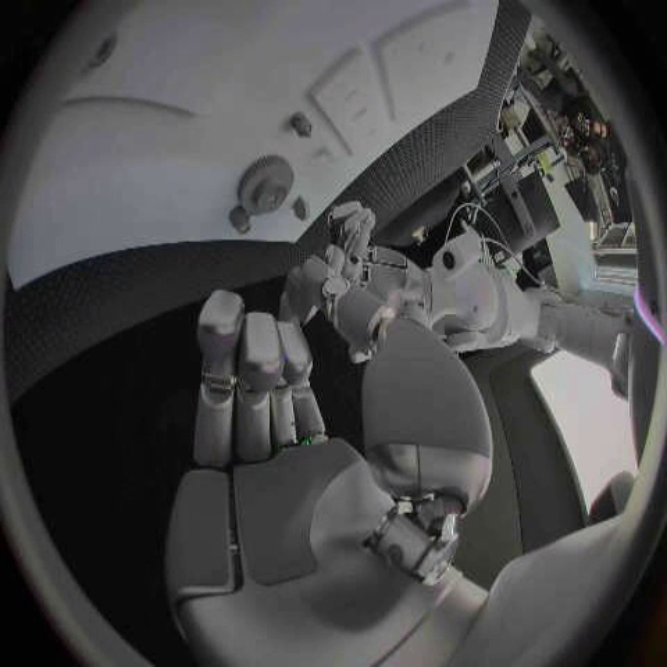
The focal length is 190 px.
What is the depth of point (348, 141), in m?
0.165
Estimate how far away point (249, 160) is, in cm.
13.0
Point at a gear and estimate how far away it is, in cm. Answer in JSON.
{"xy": [264, 185], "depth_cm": 14.9}
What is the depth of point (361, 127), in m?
0.154
